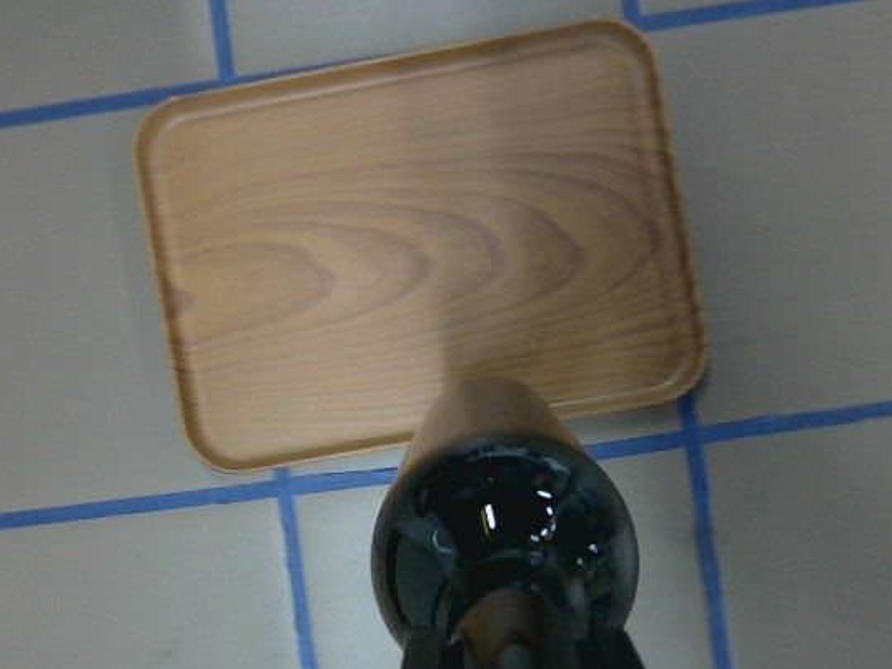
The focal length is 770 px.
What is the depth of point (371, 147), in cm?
45.9
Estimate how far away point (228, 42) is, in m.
0.464
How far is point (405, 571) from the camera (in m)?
0.201
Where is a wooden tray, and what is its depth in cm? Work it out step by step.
Pixel: (381, 230)
Endpoints: (161, 296), (677, 202)
Size in the image = √((677 - 161)² + (296 - 202)²) = 524 px
Physical size ≈ 31.3 cm
Depth = focal length × physical size / size in the image = 770 × 31.3 / 524 = 46.0 cm
